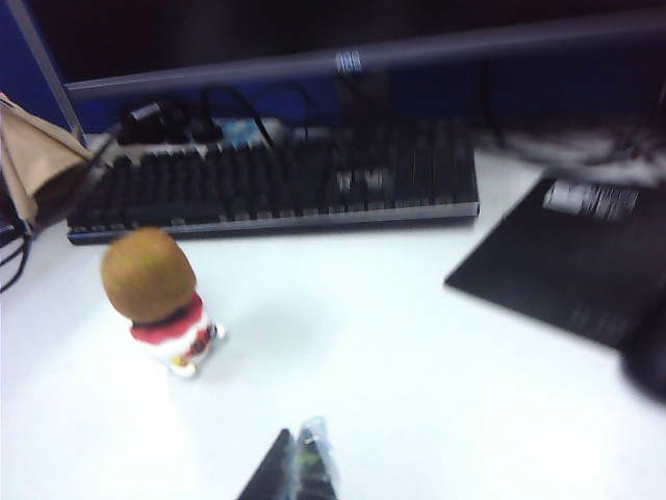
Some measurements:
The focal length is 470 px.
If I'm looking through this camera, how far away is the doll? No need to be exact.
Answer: 30 cm
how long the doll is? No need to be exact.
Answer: 10 cm
